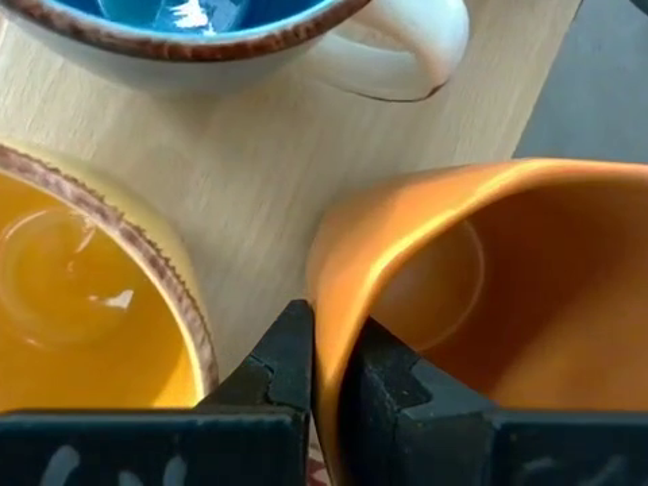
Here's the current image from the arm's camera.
Quick one: depth of the orange mug located at <527, 282> (cm)?
14.9 cm

Between the orange mug located at <527, 282> and the spot at pixel <118, 292>, what's the distance (cm)?
14.5 cm

Estimate depth: the spot at pixel <307, 76>. (in cm)
17.0 cm

Tell me if the spot at pixel <610, 223> is nearer to the camera than 5.8 cm.
no

Which sits further from the lens, the spot at pixel <348, 165> or the spot at pixel <289, 335>?
the spot at pixel <348, 165>

In this picture, how far from the camera is the spot at pixel <481, 286> (cm)?
16.5 cm

The spot at pixel <610, 223> to the spot at pixel <481, 286>, how far (cm)?
5.8 cm

what depth is the spot at pixel <118, 292> at
(in cm)
16.0 cm

